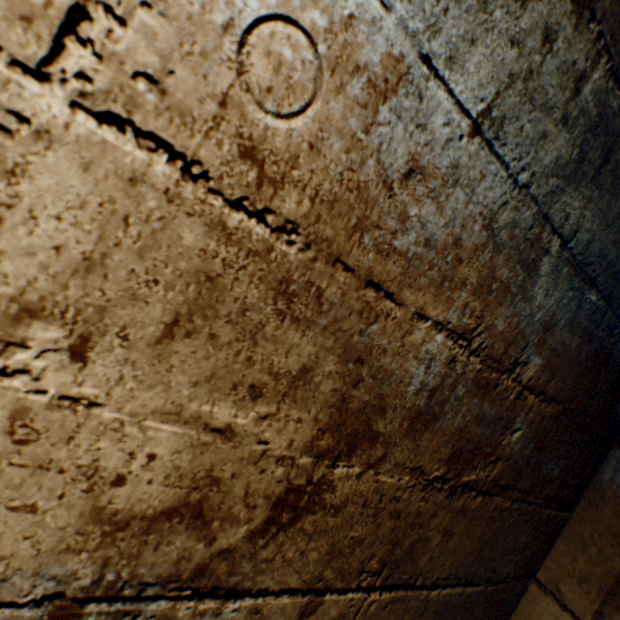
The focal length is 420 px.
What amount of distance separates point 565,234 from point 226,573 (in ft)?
3.42

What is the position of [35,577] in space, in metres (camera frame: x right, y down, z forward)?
(-0.38, 0.38, 0.60)

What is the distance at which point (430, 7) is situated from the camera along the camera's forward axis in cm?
63

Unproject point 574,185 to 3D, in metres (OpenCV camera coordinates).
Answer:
(0.61, -0.28, 0.93)

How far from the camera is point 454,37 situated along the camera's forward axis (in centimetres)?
66

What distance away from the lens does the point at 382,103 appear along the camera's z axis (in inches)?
25.1

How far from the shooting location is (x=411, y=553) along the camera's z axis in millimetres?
1069

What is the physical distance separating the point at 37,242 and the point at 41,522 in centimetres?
38

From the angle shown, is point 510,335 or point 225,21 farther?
point 510,335

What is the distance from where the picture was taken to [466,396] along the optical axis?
97 cm

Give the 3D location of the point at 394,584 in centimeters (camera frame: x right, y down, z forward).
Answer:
(23, 74, 107)

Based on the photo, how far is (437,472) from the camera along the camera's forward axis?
3.32 ft

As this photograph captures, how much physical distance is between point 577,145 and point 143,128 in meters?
0.88

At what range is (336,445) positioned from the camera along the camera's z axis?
810 mm

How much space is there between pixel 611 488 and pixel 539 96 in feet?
4.99

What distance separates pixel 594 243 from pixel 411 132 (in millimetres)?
693

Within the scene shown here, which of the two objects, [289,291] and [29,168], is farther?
[289,291]

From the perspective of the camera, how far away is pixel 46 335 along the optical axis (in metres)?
0.52

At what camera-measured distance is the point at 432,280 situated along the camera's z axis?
0.80m

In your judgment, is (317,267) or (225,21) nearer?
(225,21)

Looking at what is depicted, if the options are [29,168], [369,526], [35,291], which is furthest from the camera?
[369,526]

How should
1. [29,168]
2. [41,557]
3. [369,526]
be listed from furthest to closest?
[369,526], [41,557], [29,168]

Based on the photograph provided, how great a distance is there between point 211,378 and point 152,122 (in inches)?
13.6
